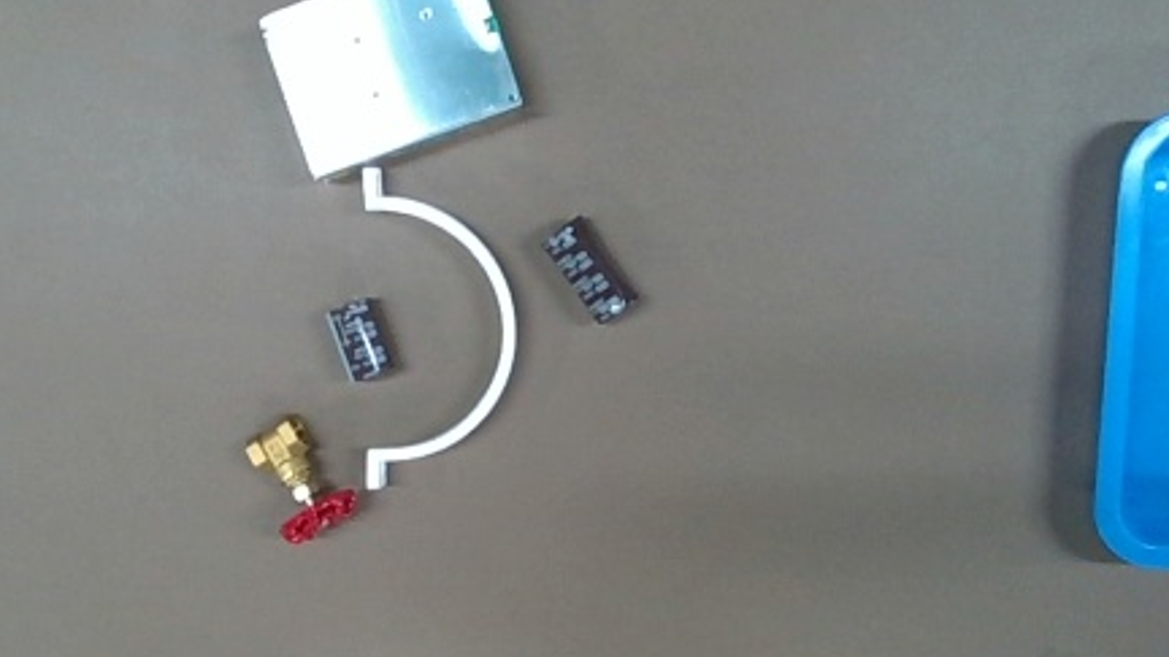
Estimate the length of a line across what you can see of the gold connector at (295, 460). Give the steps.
Real size ≈ 4.1 cm
Edges: (269, 434), (315, 480)
Size in pixels = √((315 - 269)² + (480 - 434)²) = 65 px
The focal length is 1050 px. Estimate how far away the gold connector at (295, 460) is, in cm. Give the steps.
Distance = focal length · real size / size in pixels = 1050 · 4.1 / 65 = 66.2 cm
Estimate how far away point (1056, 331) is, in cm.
62.6
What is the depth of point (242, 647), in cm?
69.2
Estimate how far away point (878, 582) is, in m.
0.651
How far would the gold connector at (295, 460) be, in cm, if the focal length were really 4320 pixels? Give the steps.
Distance = focal length · real size / size in pixels = 4320 · 4.1 / 65 = 272.5 cm
